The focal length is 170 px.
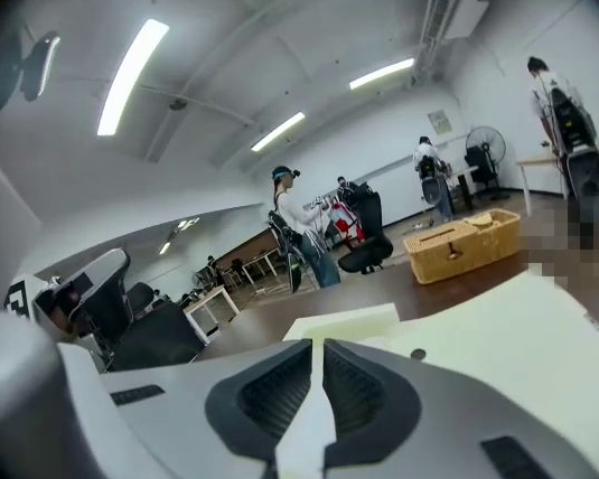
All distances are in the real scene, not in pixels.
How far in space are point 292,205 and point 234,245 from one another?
16.318 feet

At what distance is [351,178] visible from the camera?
3.92 m

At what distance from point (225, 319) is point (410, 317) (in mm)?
3935

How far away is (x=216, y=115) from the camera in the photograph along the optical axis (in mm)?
2573

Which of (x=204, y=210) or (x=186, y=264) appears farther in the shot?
(x=186, y=264)

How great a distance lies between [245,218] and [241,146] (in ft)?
7.98

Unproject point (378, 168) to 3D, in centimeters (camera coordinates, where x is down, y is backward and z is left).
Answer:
(-169.1, -357.1, -180.6)

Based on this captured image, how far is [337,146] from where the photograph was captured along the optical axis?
149.10 inches

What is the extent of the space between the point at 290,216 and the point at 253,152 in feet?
11.45

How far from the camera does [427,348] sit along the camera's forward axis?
0.19m

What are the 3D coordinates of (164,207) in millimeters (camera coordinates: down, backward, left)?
(-593, -2574, 2354)

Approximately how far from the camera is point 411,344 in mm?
216

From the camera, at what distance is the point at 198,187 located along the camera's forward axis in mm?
3310

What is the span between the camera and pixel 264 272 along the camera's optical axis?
5.93m

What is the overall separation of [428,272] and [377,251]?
123.4 cm

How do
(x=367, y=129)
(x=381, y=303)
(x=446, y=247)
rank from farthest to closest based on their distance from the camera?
1. (x=367, y=129)
2. (x=381, y=303)
3. (x=446, y=247)

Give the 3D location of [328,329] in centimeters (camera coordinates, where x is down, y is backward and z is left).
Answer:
(18.4, -31.3, -5.7)

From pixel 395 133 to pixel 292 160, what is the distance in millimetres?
2592

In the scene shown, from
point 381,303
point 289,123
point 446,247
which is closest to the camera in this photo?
point 446,247

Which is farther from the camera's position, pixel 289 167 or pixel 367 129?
pixel 289 167

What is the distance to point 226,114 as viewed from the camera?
104.79 inches

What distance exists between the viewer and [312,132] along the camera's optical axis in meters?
3.91
